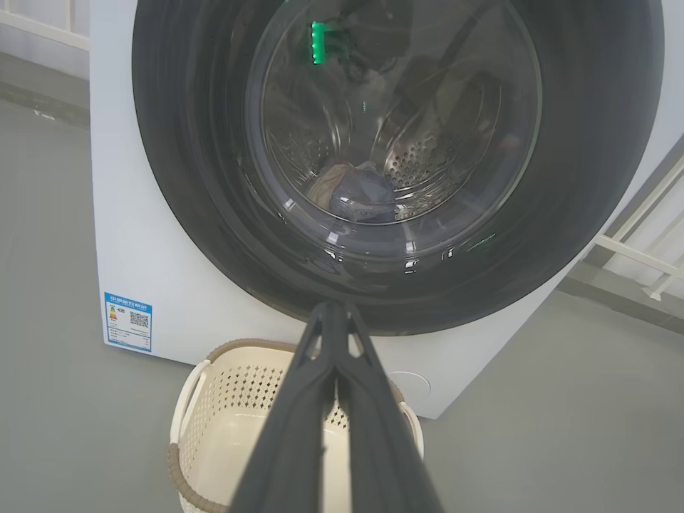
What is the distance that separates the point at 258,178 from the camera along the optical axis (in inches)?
14.91

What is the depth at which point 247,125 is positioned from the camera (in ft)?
1.171

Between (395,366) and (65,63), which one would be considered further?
(65,63)

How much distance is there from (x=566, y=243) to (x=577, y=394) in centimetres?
67.4

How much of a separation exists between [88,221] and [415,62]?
2.523 feet

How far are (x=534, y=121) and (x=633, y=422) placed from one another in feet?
2.919

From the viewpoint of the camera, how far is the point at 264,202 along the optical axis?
1.257 ft

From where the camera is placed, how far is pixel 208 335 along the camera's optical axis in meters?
0.523

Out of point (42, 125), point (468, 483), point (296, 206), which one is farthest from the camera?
point (42, 125)

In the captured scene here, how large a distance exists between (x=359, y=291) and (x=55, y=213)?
753mm

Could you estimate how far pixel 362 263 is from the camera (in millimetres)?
412

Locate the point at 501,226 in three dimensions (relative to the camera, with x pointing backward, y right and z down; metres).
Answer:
(-0.379, 0.175, -0.032)

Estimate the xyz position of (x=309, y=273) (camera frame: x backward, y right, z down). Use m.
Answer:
(-0.400, -0.037, 0.020)

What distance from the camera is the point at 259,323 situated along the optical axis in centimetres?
50.1

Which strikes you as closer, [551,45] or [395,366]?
[551,45]

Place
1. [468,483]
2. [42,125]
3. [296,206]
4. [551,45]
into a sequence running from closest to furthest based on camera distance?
[551,45], [296,206], [468,483], [42,125]

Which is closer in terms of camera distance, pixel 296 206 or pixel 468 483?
pixel 296 206

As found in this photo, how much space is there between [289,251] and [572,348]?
0.973 metres

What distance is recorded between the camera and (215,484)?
0.455m

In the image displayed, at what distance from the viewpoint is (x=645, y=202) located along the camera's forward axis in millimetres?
1138

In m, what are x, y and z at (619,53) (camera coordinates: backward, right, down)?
(-0.267, 0.226, -0.166)

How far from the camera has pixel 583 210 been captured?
0.340m

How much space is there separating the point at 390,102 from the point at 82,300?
614mm
